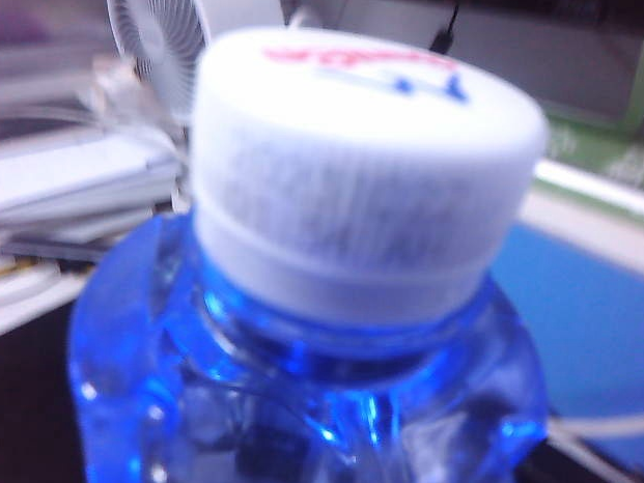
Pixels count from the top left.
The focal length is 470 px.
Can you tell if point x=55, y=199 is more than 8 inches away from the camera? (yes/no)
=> yes
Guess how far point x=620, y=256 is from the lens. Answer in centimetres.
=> 22.6 centimetres
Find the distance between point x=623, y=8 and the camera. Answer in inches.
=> 10.9 inches
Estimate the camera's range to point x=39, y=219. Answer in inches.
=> 17.0 inches
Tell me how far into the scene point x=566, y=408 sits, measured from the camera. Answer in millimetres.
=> 271 millimetres
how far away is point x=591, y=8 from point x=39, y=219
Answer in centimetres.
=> 46.5 centimetres
